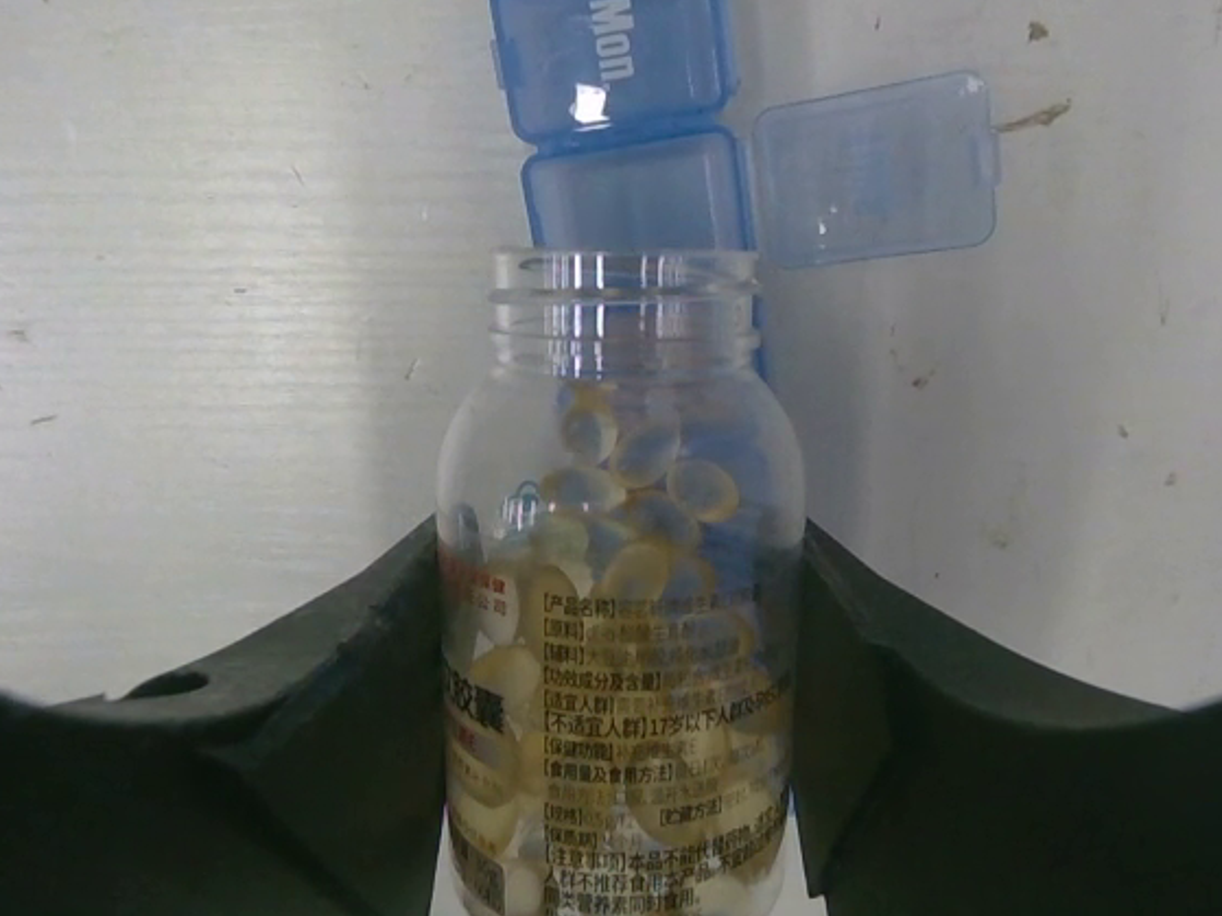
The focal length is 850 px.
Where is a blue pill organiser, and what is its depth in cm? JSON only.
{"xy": [615, 55], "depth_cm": 14.3}
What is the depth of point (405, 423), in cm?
18.0
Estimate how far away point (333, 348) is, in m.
0.176
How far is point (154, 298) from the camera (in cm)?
17.3
